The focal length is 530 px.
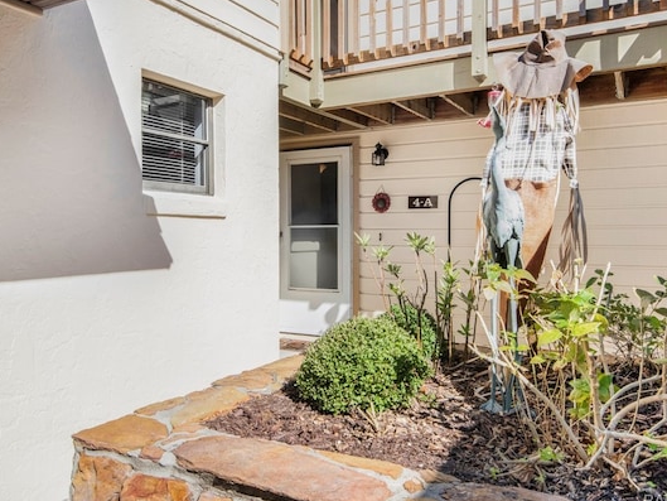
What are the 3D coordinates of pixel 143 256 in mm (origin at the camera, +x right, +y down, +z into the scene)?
(-1070, 35, 2959)

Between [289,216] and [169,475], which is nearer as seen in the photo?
[169,475]

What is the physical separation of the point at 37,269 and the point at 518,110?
8.64 feet

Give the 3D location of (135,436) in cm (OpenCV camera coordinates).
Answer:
(-94, 88, 251)

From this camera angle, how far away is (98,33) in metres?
2.72

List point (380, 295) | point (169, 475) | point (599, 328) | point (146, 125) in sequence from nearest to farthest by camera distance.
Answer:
point (599, 328), point (169, 475), point (146, 125), point (380, 295)

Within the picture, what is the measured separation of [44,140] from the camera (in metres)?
2.46

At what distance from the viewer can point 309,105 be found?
14.6ft

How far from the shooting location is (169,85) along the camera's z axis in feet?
10.6

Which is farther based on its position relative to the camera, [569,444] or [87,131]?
[87,131]

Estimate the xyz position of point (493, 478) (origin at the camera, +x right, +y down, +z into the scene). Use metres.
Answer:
(0.63, 0.90, 2.09)

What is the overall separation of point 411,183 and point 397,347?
270 cm

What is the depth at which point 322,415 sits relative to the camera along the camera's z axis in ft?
9.21

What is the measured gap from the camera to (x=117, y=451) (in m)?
2.39

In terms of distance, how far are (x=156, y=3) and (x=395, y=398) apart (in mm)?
2600

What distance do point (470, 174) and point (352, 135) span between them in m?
1.32

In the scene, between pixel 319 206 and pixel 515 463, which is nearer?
pixel 515 463

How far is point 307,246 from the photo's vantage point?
5879mm

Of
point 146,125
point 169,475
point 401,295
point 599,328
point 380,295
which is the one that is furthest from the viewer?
point 380,295

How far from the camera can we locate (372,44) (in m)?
4.04

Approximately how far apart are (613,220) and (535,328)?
231cm

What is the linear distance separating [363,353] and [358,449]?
52cm

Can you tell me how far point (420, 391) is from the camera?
10.00 ft
